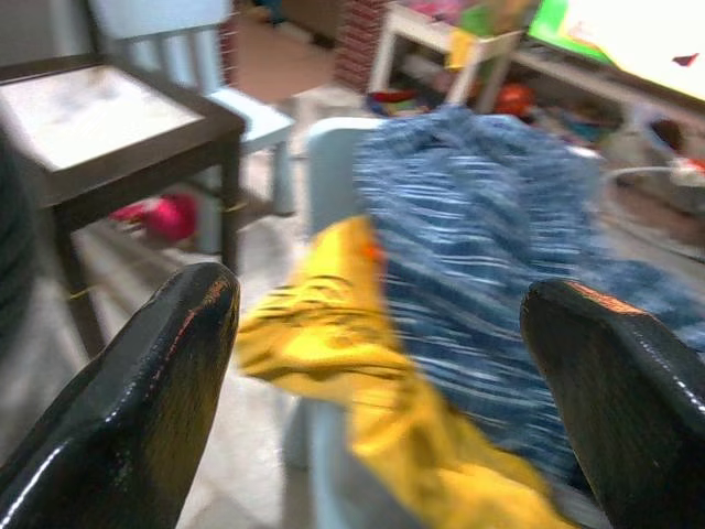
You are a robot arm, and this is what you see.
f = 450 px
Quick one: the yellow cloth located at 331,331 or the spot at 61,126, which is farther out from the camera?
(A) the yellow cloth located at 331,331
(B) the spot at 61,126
B
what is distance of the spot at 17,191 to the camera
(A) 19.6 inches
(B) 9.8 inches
B
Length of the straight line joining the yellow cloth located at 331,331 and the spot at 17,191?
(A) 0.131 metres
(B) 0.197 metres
B
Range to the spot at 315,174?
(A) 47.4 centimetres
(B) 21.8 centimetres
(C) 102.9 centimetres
A
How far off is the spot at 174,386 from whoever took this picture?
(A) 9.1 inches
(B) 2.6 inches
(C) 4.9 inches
B
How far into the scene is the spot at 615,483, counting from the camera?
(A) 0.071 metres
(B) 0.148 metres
A
